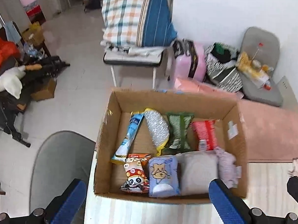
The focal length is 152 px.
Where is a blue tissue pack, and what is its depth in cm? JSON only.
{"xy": [163, 176], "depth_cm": 33.6}
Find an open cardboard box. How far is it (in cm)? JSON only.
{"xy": [110, 125], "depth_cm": 36.6}
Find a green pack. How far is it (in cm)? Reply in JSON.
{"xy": [179, 130], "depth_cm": 37.9}
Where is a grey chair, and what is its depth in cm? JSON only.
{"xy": [59, 165], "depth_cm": 33.6}
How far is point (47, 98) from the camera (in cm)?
138.1
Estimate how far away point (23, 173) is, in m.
1.08
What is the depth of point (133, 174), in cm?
34.3
